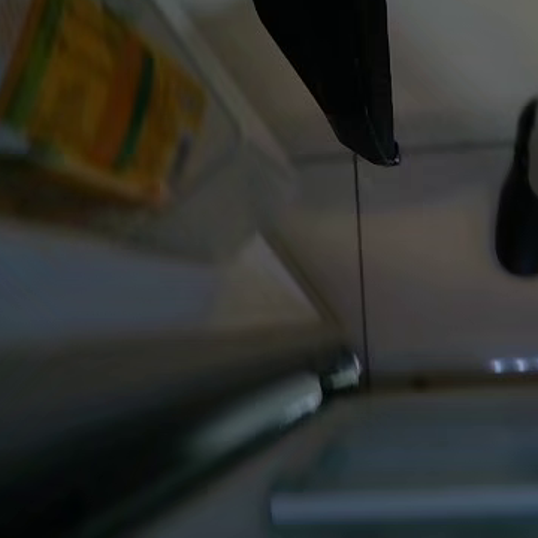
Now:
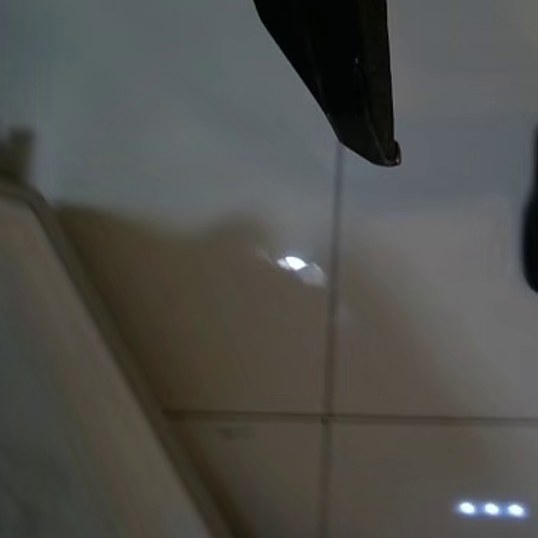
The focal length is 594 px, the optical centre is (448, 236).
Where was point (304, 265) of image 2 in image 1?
hidden
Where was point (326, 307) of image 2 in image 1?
hidden
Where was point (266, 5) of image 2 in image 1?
on the gripper
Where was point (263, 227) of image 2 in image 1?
out of view
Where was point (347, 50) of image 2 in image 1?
on the gripper
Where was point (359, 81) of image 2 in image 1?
on the gripper
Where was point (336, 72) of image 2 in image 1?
on the gripper
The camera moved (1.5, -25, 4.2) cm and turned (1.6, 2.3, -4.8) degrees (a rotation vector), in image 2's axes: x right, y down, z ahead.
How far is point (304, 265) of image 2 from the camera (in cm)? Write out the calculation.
In image 1: hidden, so can't triangulate
Depth by eye ≈ 60.7 cm
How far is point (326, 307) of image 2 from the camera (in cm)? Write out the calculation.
In image 1: hidden, so can't triangulate
Depth by eye ≈ 60.4 cm
